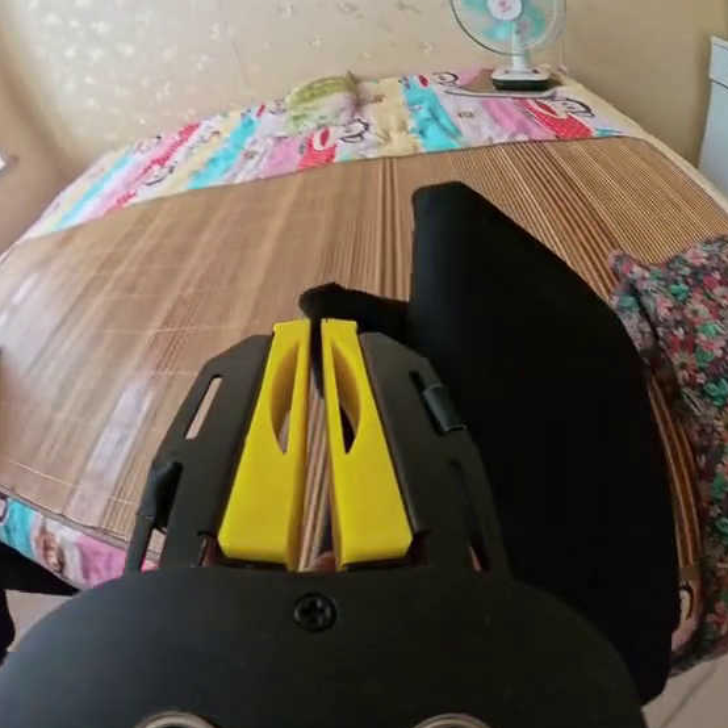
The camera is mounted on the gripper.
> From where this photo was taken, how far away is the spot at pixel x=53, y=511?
32.5 cm
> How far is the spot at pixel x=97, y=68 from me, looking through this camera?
100.7 cm
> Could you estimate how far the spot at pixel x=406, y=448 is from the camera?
7.9 cm
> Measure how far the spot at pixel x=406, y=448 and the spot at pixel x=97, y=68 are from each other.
198.7 cm
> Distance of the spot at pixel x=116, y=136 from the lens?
127.2 cm
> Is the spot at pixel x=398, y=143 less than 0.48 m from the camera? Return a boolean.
False
